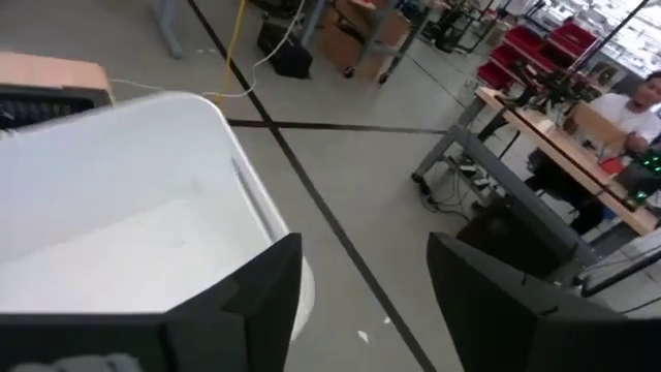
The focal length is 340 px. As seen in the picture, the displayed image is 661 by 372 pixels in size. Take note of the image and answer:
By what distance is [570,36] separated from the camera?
312.3cm

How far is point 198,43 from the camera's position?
8.652ft

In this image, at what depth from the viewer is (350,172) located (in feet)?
7.776

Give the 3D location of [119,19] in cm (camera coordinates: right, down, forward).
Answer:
(-152.5, -120.0, 236.1)

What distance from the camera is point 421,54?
5.085 meters

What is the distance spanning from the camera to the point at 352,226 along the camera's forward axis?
1985 millimetres

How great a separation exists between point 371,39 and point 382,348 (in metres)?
2.862

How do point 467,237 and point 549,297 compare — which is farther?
point 467,237

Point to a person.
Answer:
[630, 103]

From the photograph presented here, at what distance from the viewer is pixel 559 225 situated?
1.918 meters

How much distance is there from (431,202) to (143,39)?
7.855 ft

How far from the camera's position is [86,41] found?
203.1 cm

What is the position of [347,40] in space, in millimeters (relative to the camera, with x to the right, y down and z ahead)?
(149, -1516, 3451)

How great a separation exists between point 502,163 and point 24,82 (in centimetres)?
236.9

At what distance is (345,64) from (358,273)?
2520 mm

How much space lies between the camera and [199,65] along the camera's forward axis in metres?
2.429

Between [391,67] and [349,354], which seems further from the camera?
[391,67]

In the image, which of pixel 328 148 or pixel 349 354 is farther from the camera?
pixel 328 148
